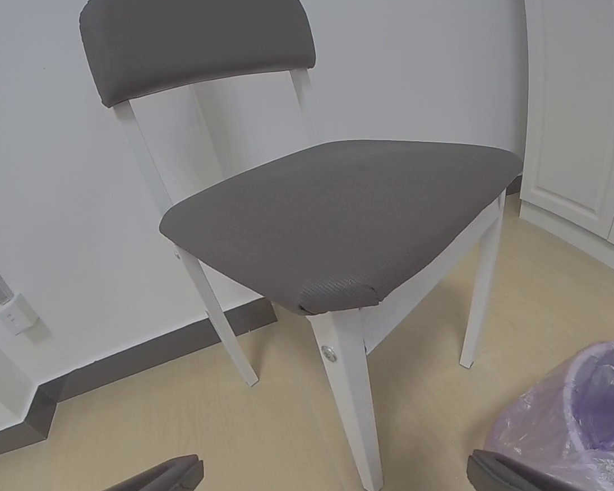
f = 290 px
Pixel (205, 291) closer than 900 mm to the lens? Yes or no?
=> Yes.
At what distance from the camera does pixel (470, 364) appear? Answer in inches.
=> 20.4
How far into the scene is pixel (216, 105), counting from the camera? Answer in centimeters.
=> 62.0
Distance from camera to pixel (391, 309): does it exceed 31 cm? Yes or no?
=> No.
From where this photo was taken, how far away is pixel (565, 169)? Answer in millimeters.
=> 784
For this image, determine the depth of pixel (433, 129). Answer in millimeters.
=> 1034
